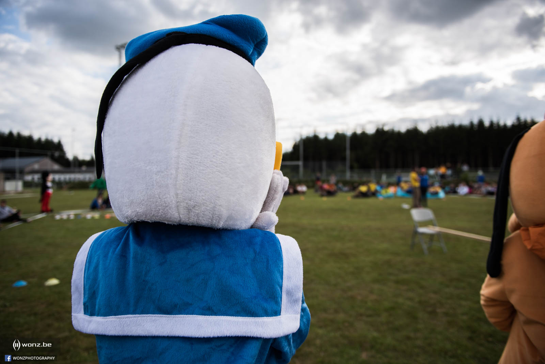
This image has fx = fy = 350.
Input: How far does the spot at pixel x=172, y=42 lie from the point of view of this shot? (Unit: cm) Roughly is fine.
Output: 83
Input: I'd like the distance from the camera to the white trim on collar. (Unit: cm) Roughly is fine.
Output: 75
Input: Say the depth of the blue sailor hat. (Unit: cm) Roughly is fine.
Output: 82
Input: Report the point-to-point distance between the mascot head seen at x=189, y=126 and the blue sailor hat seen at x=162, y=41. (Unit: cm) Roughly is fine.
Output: 24
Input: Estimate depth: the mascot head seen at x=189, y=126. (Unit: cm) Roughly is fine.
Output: 74
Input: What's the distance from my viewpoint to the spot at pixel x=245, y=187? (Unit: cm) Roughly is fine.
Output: 79
